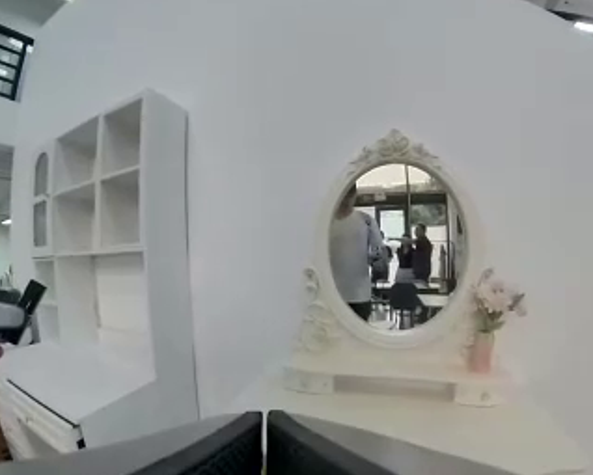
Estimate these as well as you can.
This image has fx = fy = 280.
Prompt: By how much does the camera's distance to pixel (241, 323) exceed its distance to the vanity at pixel (416, 395)?
a. 587 millimeters b. 138 millimeters c. 284 millimeters d. 67 millimeters
Response: c. 284 millimeters

Prompt: How far would I have to move to get from the vanity at pixel (416, 395) to pixel (178, 403) in a straight line?
a. 433 millimeters b. 939 millimeters
Response: b. 939 millimeters

Prompt: Tell me the distance between the camera and pixel (178, 403).
a. 3685 millimeters b. 1919 millimeters c. 1000 millimeters
Response: c. 1000 millimeters

